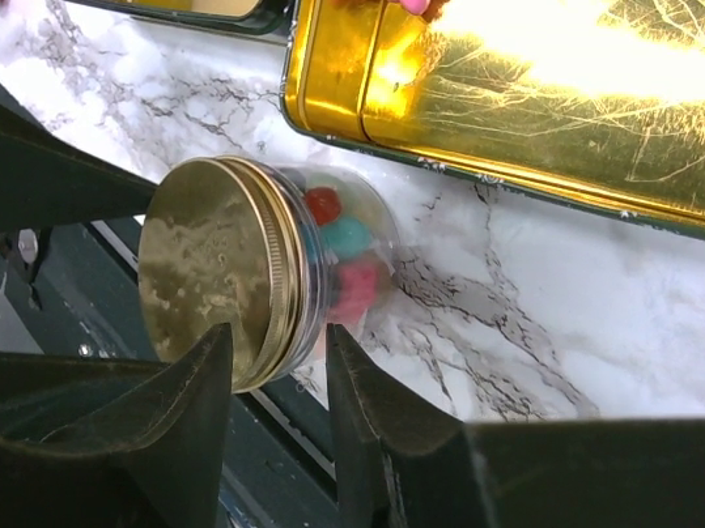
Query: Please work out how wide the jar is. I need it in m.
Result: 0.100 m
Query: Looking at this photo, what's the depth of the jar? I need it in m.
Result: 0.154 m
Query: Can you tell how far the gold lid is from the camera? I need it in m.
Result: 0.169 m
